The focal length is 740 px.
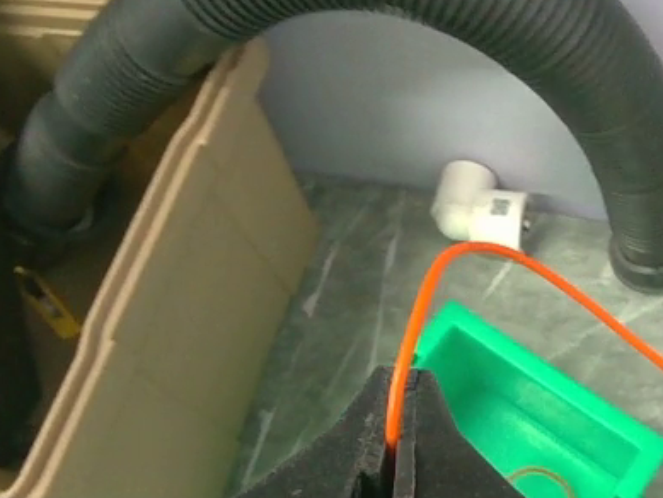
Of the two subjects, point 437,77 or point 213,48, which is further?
point 437,77

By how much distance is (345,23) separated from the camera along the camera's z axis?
0.378 metres

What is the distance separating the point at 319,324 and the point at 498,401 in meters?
0.121

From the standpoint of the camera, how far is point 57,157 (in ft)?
1.268

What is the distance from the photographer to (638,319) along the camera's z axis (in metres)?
0.396

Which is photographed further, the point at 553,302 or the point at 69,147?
the point at 553,302

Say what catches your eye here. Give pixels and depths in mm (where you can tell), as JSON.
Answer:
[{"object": "open toolbox", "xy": [191, 263], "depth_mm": 327}, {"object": "green bin", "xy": [549, 416]}]

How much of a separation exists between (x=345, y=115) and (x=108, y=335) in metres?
0.219

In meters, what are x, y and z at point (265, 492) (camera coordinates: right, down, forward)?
(-0.007, 0.028, 0.085)

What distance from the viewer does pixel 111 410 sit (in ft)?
0.940

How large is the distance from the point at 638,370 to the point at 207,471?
9.23 inches

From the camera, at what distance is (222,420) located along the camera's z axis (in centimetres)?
38.9

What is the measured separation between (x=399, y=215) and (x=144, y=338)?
21.7 centimetres

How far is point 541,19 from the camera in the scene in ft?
0.851

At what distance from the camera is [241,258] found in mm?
375

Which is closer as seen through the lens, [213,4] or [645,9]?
[213,4]

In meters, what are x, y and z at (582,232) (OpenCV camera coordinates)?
(0.151, -0.010, 0.432)

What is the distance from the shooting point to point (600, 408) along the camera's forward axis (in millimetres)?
301
